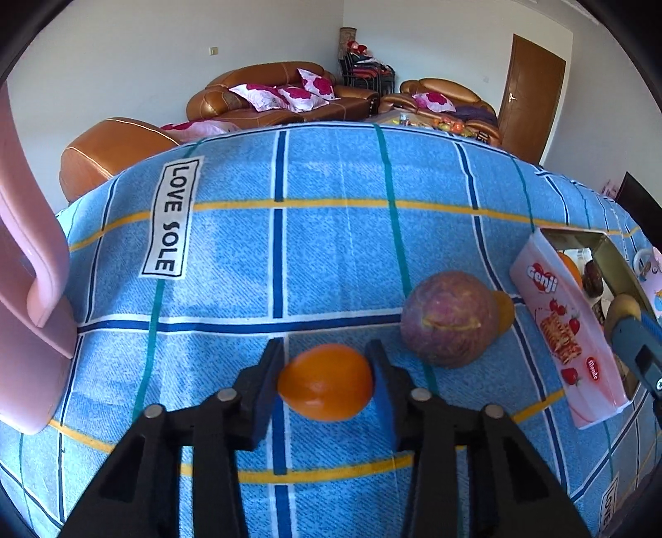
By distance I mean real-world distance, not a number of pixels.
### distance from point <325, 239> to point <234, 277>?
Approximately 6.0 cm.

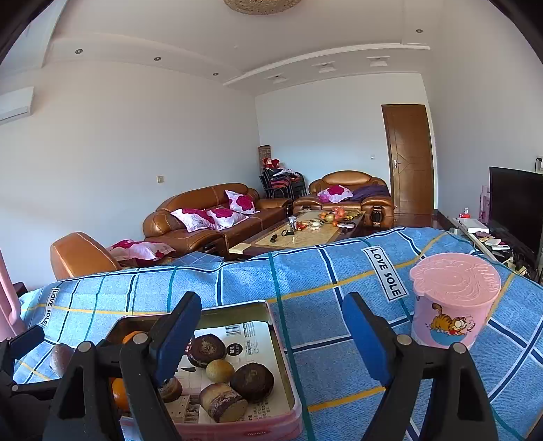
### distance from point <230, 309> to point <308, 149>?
Approximately 421.0 cm.

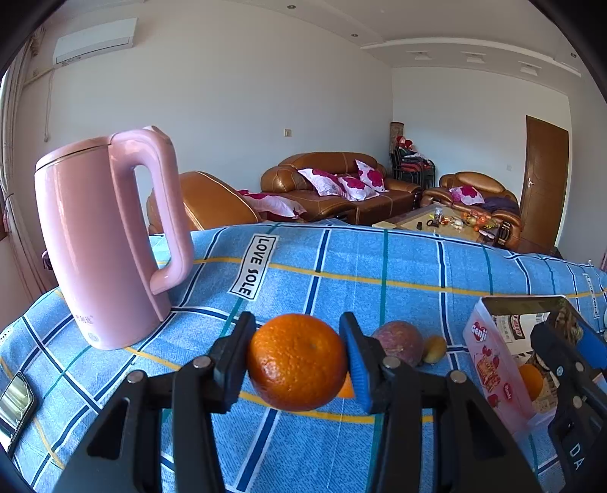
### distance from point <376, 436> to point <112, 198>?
Approximately 29.1 cm.

